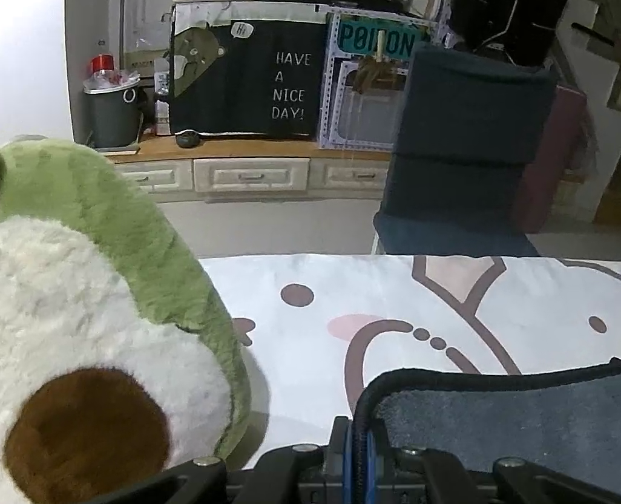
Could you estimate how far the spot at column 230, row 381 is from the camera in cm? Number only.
19.5
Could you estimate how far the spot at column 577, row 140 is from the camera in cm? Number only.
193.2
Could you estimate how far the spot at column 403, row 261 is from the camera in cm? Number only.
38.3
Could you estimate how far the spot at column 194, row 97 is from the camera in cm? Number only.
176.9
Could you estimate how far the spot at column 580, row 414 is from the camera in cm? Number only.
18.0
